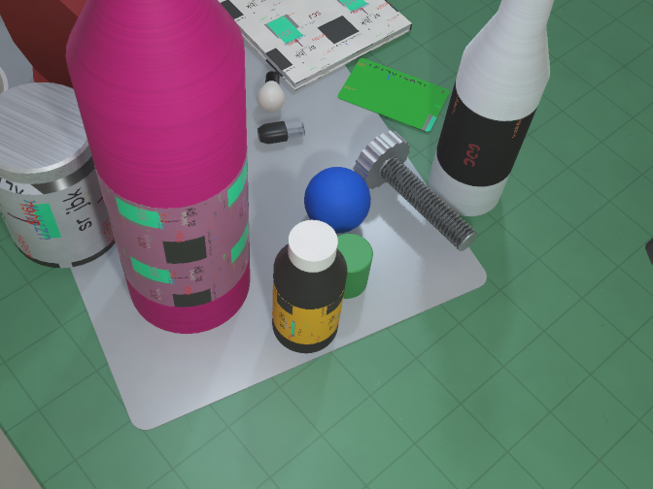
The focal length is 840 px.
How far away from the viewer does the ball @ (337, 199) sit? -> 60.7 centimeters.
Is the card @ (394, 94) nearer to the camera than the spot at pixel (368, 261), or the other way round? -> The spot at pixel (368, 261).
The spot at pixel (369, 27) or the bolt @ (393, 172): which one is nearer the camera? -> The bolt @ (393, 172).
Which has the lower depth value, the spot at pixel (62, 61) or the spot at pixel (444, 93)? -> The spot at pixel (62, 61).
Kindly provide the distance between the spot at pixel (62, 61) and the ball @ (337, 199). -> 22.5 centimeters.
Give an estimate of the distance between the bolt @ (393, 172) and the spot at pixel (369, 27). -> 18.1 centimeters.
